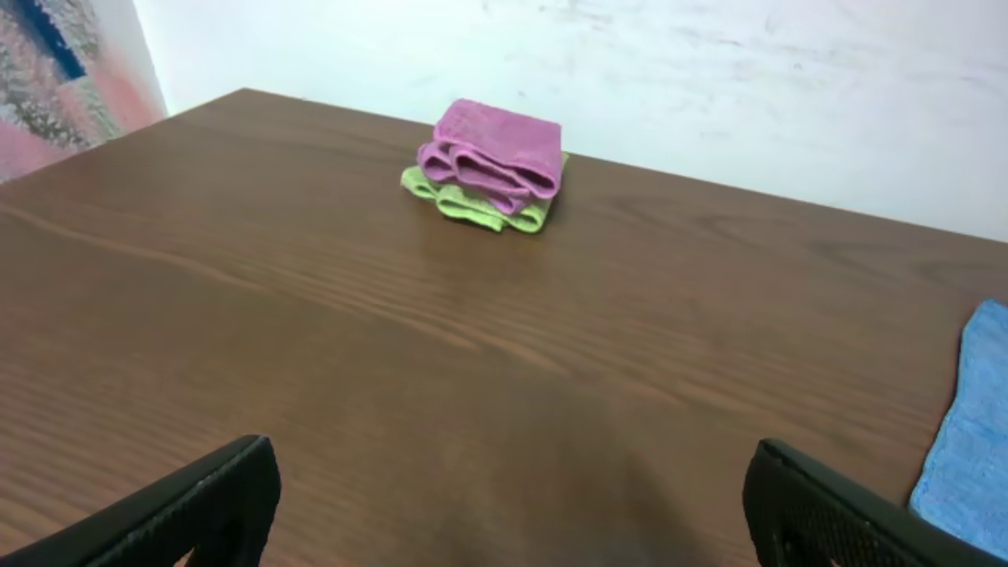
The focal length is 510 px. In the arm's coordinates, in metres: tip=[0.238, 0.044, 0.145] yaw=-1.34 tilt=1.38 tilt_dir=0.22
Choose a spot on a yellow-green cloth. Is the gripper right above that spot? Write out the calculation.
Yellow-green cloth: pixel (460, 203)
Where the gripper would land: below the picture
Error right in the picture ~ -0.029 m
Error up in the picture ~ 0.340 m
Picture right, in the arm's axes = (cos(yaw), sin(yaw)) = (cos(-1.34), sin(-1.34)) = (0.229, -0.973)
Picture up, in the arm's axes = (-sin(yaw), cos(yaw)) = (0.973, 0.229)
Move = error right * picture right + error up * picture up = -0.029 * (0.229, -0.973) + 0.340 * (0.973, 0.229) = (0.324, 0.106) m
Goal = tip + move = (0.238, 0.044) + (0.324, 0.106) = (0.562, 0.150) m
Distance to move = sqrt(0.324**2 + 0.106**2) = 0.341 m
Lined up (within 0.02 m)? 0.341 >= 0.02, so no
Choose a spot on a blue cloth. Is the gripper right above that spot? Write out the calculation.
Blue cloth: pixel (961, 493)
Where the gripper would land: below the picture
Error right in the picture ~ 0.269 m
Error up in the picture ~ 0.102 m
Picture right, in the arm's axes = (cos(yaw), sin(yaw)) = (cos(-1.34), sin(-1.34)) = (0.229, -0.973)
Picture up, in the arm's axes = (-sin(yaw), cos(yaw)) = (0.973, 0.229)
Move = error right * picture right + error up * picture up = 0.269 * (0.229, -0.973) + 0.102 * (0.973, 0.229) = (0.161, -0.238) m
Goal = tip + move = (0.238, 0.044) + (0.161, -0.238) = (0.399, -0.194) m
Distance to move = sqrt(0.161**2 + (-0.238)**2) = 0.287 m
Lined up (within 0.02 m)? 0.287 >= 0.02, so no
